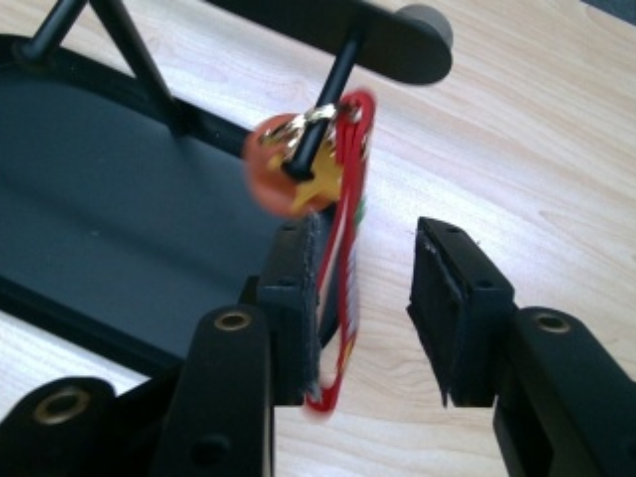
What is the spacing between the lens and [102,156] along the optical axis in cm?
28.7

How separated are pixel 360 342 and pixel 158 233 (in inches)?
5.88

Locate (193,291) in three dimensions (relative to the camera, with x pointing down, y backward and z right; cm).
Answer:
(3.4, -27.9, -7.9)

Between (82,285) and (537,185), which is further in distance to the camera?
(537,185)

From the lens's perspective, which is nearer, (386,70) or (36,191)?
(386,70)

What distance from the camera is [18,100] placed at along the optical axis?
28.9cm

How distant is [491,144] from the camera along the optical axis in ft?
1.009

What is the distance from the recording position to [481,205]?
301 millimetres

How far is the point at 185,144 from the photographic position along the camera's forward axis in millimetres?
291

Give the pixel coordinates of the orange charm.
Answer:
[332,199]

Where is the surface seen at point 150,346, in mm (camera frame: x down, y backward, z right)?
(68, -273, -105)

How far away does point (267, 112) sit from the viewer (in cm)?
30.1

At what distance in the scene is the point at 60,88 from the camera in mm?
291

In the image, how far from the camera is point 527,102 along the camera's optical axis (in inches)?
12.35

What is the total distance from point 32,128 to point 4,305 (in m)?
0.115

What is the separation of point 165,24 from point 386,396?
11.63 inches

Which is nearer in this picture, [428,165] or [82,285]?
[82,285]

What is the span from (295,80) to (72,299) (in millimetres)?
206
